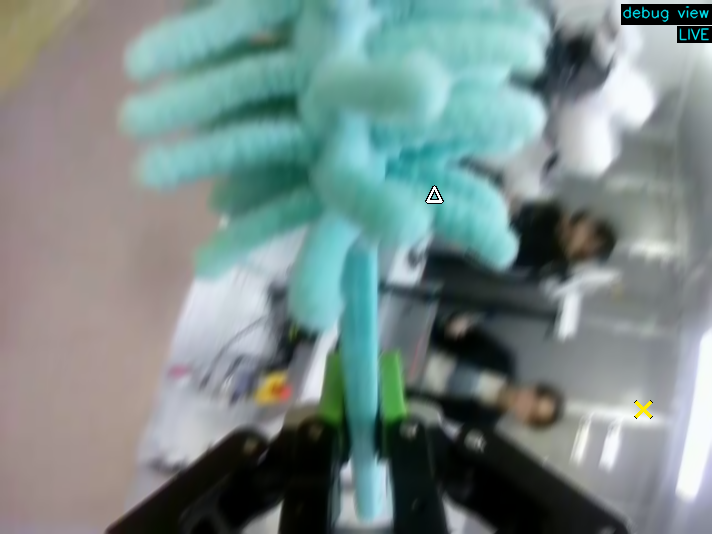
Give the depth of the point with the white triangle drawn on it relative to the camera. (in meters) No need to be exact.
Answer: 0.1
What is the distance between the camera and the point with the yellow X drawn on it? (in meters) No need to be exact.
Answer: 2.1
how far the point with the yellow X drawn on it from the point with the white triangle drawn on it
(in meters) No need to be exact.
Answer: 2.9
